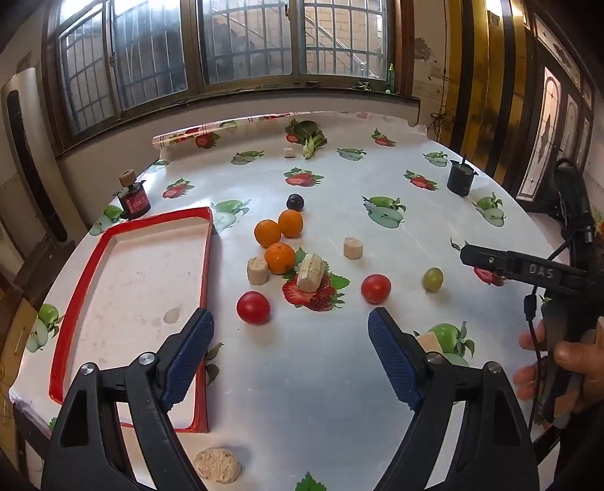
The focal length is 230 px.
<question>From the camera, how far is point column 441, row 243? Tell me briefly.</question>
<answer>The distance from the camera to point column 441, row 243 is 0.299 m.</answer>
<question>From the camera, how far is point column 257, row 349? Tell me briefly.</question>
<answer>The distance from the camera to point column 257, row 349 is 0.195 m.</answer>
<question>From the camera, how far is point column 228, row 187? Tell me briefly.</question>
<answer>The distance from the camera to point column 228, row 187 is 0.389 m.</answer>
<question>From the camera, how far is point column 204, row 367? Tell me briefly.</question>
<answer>The distance from the camera to point column 204, row 367 is 0.176 m.</answer>
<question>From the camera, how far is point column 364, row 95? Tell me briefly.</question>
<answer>The distance from the camera to point column 364, row 95 is 1.100 m.</answer>
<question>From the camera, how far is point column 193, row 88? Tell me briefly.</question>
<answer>The distance from the camera to point column 193, row 88 is 1.016 m.</answer>
